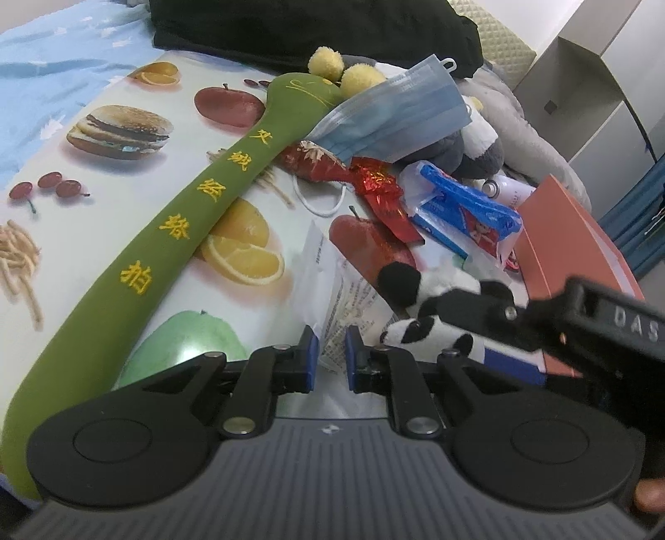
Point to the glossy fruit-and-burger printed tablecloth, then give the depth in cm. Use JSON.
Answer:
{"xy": [104, 175], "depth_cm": 17.3}

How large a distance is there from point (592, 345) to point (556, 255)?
0.334 metres

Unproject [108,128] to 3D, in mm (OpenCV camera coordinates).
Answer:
(-194, -115, 199)

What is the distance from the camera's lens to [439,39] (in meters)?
0.413

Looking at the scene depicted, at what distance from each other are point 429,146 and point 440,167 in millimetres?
49

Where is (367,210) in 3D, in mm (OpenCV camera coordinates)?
(33, -48, 289)

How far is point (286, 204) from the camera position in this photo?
0.800 ft

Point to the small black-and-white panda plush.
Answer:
(428,308)

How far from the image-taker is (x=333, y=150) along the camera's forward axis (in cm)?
29.6

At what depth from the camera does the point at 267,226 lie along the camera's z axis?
0.220 meters

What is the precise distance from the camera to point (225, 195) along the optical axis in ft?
0.597

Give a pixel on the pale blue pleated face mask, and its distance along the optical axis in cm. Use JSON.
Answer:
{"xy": [395, 116], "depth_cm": 27.5}

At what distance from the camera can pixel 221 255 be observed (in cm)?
18.5

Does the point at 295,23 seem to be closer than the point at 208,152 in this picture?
No

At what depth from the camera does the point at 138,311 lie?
0.399ft

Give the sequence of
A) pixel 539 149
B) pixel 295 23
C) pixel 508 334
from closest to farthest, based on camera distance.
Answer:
pixel 508 334 → pixel 295 23 → pixel 539 149

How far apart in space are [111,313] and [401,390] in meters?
0.121

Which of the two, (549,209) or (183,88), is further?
(549,209)

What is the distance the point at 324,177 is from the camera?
25.7 centimetres

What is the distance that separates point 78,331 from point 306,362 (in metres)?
0.100
